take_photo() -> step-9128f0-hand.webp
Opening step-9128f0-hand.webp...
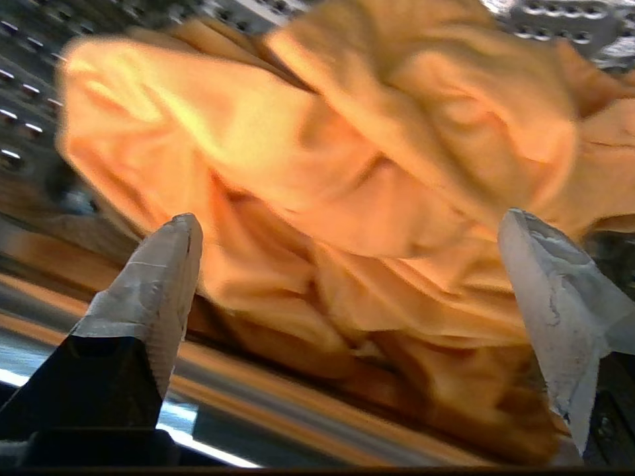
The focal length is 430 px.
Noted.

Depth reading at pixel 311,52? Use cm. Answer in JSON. {"result_cm": 14.8}
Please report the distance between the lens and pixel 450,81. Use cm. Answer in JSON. {"result_cm": 15.7}
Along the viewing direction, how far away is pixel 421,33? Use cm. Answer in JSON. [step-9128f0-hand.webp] {"result_cm": 17.2}
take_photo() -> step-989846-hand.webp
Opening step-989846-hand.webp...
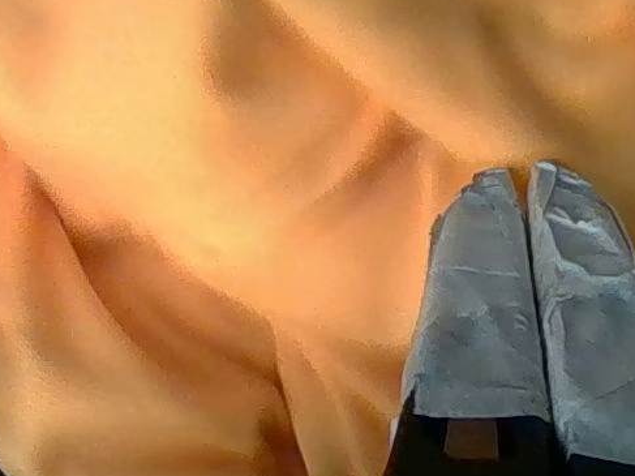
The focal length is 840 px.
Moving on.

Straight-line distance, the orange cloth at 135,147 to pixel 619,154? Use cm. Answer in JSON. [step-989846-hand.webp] {"result_cm": 8.0}
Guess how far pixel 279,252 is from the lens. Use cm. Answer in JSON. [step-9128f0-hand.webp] {"result_cm": 17.2}
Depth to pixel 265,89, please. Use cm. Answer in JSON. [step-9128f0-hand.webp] {"result_cm": 14.6}
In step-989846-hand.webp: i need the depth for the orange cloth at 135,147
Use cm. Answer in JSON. {"result_cm": 14.1}
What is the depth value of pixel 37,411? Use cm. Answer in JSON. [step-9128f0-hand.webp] {"result_cm": 6.3}
